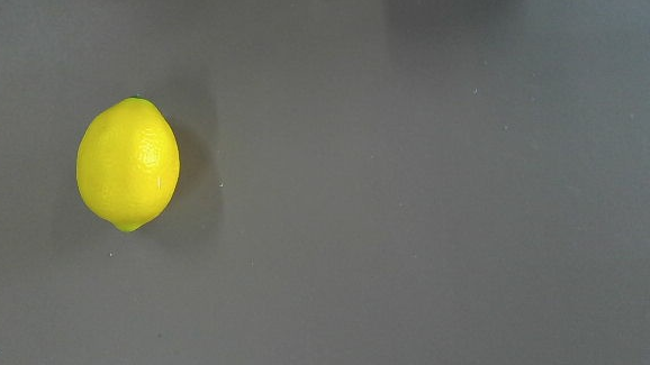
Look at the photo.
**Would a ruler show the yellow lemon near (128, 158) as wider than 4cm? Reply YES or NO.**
YES.

